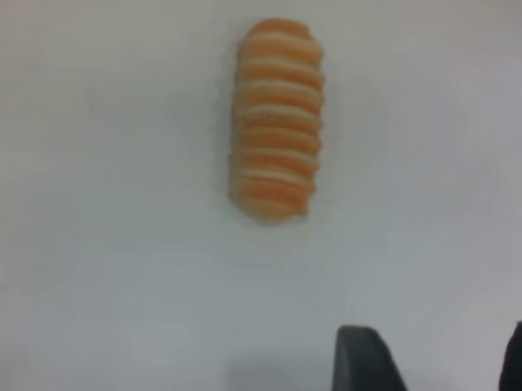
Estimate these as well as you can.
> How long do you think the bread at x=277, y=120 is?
145 millimeters.
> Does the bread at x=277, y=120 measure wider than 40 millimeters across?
Yes.
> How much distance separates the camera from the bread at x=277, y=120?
392 millimeters.
